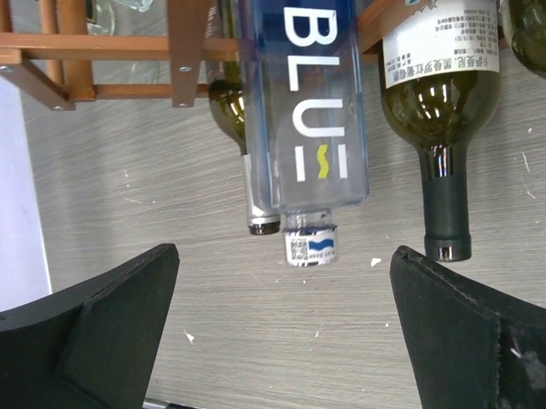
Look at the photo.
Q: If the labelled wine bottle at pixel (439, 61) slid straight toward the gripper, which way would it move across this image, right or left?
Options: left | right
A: left
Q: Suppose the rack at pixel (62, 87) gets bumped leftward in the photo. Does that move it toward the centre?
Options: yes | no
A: no
